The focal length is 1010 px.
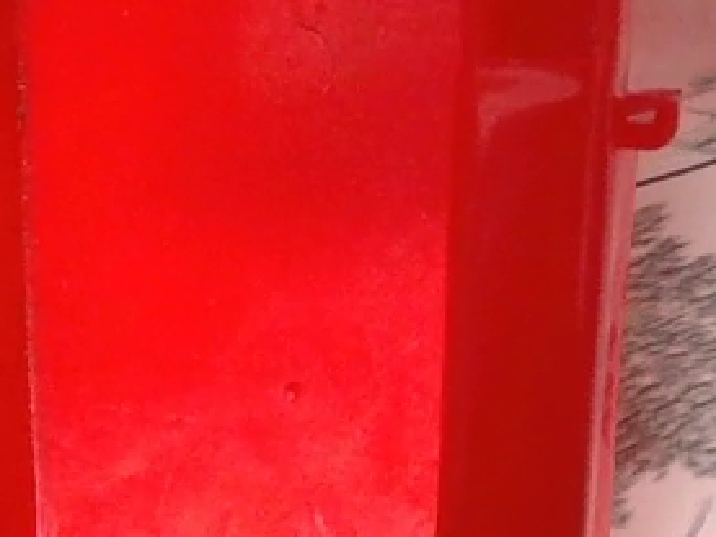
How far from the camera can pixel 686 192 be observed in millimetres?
164

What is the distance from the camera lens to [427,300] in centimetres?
16.2

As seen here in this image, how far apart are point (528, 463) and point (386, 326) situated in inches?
3.96

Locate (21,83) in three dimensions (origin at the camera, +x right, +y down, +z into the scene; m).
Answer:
(-0.057, -0.032, 0.181)

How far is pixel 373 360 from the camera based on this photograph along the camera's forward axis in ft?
0.544

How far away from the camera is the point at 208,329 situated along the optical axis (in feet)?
0.575

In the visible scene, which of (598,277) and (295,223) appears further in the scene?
(295,223)

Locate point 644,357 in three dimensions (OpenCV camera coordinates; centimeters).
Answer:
(4.9, 1.5, 16.9)

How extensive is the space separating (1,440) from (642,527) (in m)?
0.113

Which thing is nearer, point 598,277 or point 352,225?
point 598,277

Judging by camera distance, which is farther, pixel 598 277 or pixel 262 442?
pixel 262 442

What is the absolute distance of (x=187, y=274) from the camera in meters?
0.175

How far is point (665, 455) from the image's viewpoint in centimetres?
16.9

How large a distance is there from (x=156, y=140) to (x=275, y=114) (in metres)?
0.022

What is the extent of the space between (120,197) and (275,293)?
0.032 meters

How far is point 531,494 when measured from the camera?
0.212 ft

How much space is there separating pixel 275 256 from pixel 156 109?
3.2 cm

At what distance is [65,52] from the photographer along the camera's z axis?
0.177 meters

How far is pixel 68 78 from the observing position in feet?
0.584

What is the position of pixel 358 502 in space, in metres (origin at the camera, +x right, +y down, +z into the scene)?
(0.000, 0.039, 0.170)

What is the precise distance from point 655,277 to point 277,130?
6.8 cm
